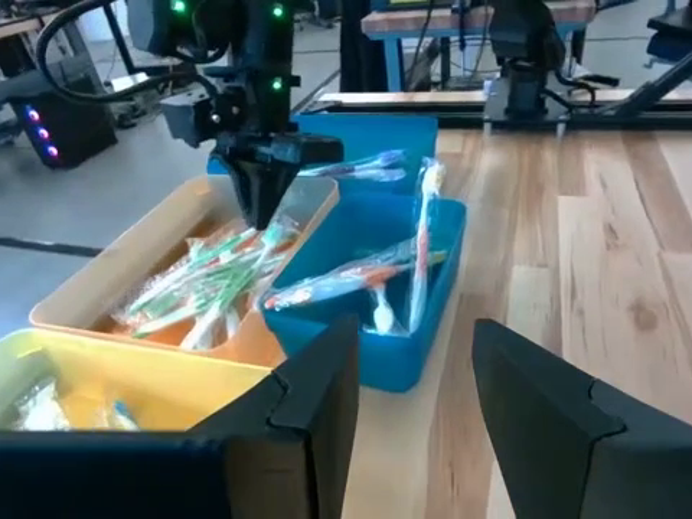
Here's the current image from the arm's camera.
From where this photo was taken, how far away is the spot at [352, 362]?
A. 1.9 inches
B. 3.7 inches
B
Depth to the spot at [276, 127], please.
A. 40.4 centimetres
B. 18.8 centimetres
A
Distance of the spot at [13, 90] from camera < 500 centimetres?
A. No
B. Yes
B
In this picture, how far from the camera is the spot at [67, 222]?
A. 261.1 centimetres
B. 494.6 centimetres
A
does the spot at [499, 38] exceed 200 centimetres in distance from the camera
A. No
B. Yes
A
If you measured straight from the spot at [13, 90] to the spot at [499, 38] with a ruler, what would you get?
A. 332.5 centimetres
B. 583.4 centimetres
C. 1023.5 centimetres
A
